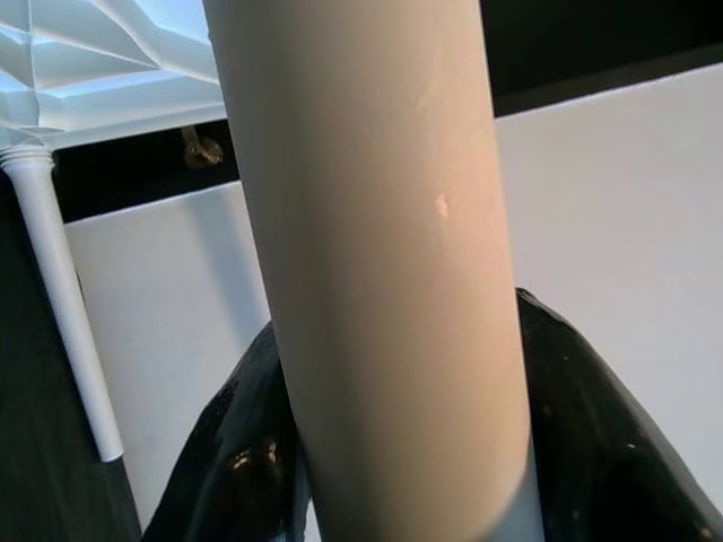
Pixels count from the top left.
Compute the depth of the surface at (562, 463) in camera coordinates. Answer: 61 mm
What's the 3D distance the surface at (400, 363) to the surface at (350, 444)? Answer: 14 mm
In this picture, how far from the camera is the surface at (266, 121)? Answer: 58 mm
